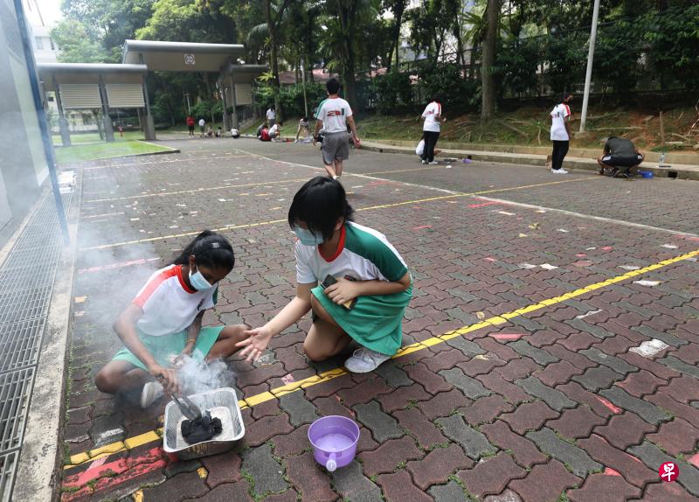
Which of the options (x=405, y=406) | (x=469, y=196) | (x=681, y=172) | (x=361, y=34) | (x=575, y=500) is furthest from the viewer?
(x=361, y=34)

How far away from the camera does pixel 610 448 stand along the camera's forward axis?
2.22m

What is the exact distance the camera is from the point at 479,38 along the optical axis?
16.5 meters

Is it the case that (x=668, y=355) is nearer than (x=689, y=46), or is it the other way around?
(x=668, y=355)

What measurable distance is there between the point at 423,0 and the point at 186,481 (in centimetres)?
2427

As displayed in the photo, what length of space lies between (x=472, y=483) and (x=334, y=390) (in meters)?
0.96

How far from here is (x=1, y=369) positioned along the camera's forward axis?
2986 mm

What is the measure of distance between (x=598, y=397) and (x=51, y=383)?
3.14 m

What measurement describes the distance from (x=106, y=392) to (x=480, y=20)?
16991mm

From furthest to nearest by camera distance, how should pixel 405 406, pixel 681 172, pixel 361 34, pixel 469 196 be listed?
1. pixel 361 34
2. pixel 681 172
3. pixel 469 196
4. pixel 405 406

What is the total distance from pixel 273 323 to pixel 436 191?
257 inches

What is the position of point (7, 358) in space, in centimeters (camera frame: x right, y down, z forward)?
(-227, 71, 311)

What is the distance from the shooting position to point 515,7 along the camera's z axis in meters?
20.2

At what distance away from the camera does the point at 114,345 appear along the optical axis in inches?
131

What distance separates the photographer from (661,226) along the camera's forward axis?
19.8ft

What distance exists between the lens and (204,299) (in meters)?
2.78

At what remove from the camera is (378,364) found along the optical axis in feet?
9.61

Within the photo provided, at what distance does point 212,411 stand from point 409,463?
1.06 m

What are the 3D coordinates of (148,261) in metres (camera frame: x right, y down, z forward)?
(-2.21, 0.11, 5.13)

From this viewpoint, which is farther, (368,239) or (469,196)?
(469,196)

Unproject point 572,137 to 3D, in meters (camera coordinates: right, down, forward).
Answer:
(6.47, -3.28, 13.57)

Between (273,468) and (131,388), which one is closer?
(273,468)

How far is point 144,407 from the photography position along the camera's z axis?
2.60 meters
